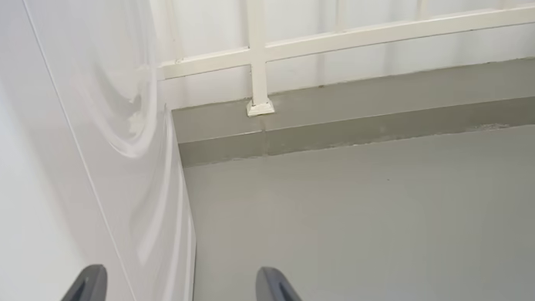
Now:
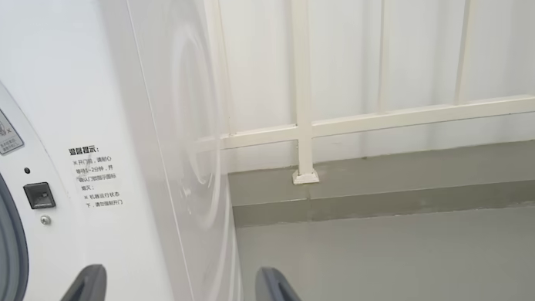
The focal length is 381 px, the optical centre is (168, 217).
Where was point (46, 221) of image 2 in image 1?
out of view
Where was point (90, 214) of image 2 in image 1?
out of view
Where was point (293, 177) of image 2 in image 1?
[247, 108]
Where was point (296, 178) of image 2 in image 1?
[250, 109]
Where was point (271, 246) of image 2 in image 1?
[225, 184]
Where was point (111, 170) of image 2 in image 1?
out of view
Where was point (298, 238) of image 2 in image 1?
[253, 175]
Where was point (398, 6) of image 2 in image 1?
out of view
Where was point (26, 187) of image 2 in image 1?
out of view
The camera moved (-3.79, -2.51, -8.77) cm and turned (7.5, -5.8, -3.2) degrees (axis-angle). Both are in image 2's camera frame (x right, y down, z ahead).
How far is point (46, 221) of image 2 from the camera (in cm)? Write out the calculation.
In image 1: out of view, so can't triangulate
Depth by eye ≈ 31.8 cm
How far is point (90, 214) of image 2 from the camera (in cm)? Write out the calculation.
In image 1: out of view, so can't triangulate
Depth by eye ≈ 28.4 cm
